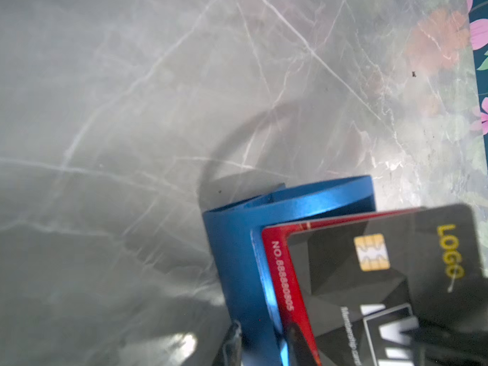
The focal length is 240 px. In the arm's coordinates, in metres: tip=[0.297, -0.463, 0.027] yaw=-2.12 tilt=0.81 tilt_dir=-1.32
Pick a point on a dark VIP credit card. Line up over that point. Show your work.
Dark VIP credit card: at (388, 275)
Going straight down, the gripper lands at: (255, 323)
Gap right in the image ≈ 0.015 m
Gap up in the image ≈ 0.027 m
Image right, in the arm's axes = (cos(yaw), sin(yaw)) = (cos(-2.12), sin(-2.12)) = (-0.522, -0.853)
Image up, in the arm's axes = (-sin(yaw), cos(yaw)) = (0.853, -0.522)
Move = gap right * image right + gap up * image up = 0.015 * (-0.522, -0.853) + 0.027 * (0.853, -0.522) = (0.015, -0.027) m
Goal = tip + move = (0.297, -0.463) + (0.015, -0.027) = (0.312, -0.490) m
Distance to move = sqrt(0.015^2 + (-0.027)^2) = 0.031 m
Lined up to begin with (within 0.02 m)? 0.031 >= 0.02, so no
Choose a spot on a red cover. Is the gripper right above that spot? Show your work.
Red cover: at (291, 298)
Going straight down, the gripper lands at: (255, 323)
Gap right in the image ≈ -0.003 m
Gap up in the image ≈ 0.018 m
Image right, in the arm's axes = (cos(yaw), sin(yaw)) = (cos(-2.12), sin(-2.12)) = (-0.522, -0.853)
Image up, in the arm's axes = (-sin(yaw), cos(yaw)) = (0.853, -0.522)
Move = gap right * image right + gap up * image up = -0.003 * (-0.522, -0.853) + 0.018 * (0.853, -0.522) = (0.017, -0.007) m
Goal = tip + move = (0.297, -0.463) + (0.017, -0.007) = (0.314, -0.470) m
Distance to move = sqrt(0.017^2 + (-0.007)^2) = 0.018 m
Lined up (within 0.02 m)? 0.018 < 0.02, so yes
